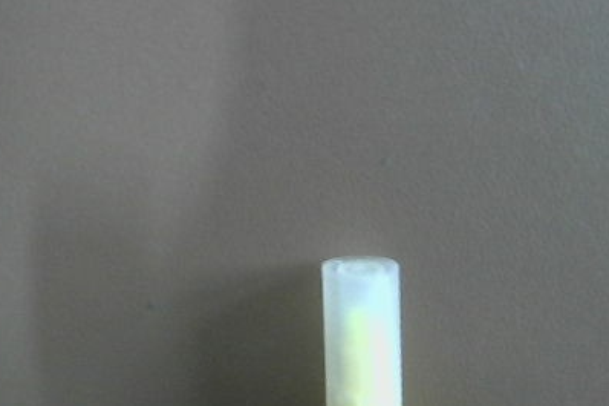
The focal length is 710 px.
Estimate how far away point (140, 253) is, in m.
0.153
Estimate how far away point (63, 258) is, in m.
0.154
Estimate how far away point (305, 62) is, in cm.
15.0
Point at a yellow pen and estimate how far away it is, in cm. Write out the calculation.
Position in the image: (363, 369)
Edge pixels: (325, 368), (401, 366)
Apparent size = √((401 - 325)² + (368 - 366)²) = 76 px
Real size ≈ 1.6 cm
Distance from the camera = focal length · real size / apparent size = 710 · 1.6 / 76 = 14.9 cm
